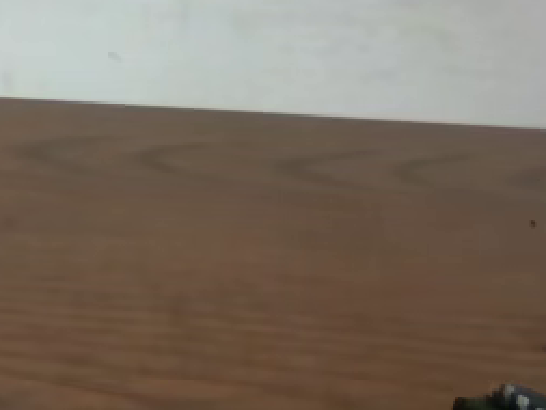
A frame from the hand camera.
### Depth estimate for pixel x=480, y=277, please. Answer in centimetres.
The camera is 50.5 centimetres from pixel x=480, y=277.

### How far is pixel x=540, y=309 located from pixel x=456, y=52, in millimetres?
About 250 millimetres apart.

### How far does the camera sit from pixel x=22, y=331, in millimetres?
About 341 millimetres.

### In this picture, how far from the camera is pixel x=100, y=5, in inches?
Roughly 21.6 inches from the viewpoint.

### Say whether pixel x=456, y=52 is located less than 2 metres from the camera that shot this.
Yes.

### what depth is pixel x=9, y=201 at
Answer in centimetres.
The depth is 43.7 centimetres.

